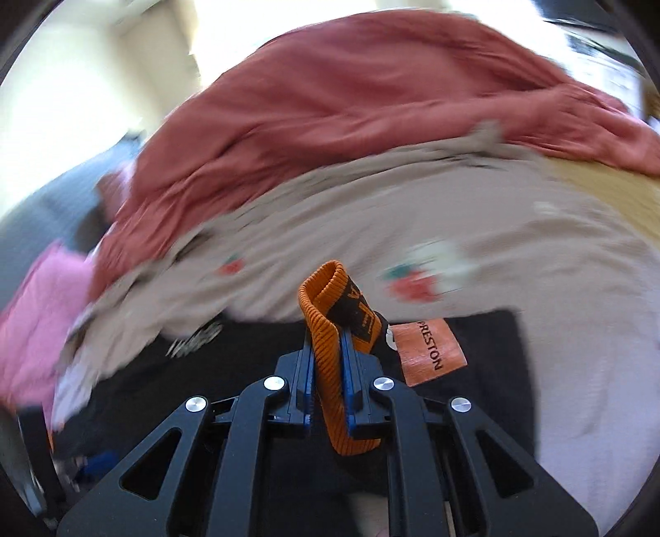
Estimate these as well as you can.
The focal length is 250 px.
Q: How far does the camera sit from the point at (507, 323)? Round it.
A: About 7 in
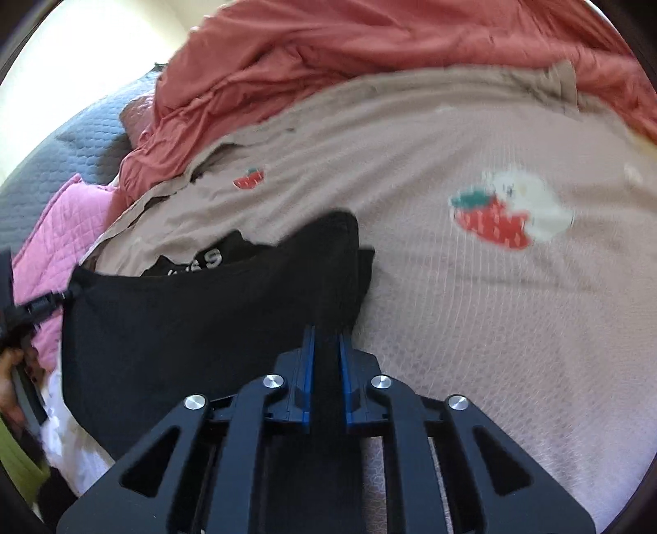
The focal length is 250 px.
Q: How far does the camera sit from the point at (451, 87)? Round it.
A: About 10 in
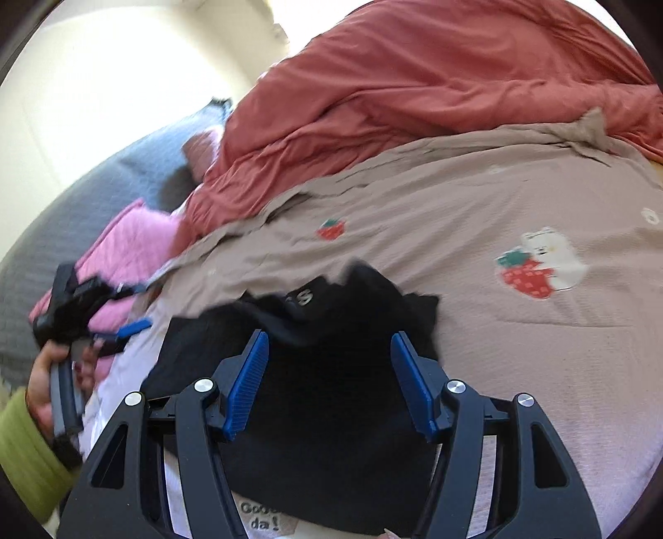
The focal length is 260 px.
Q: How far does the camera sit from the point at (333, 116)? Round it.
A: About 19 in
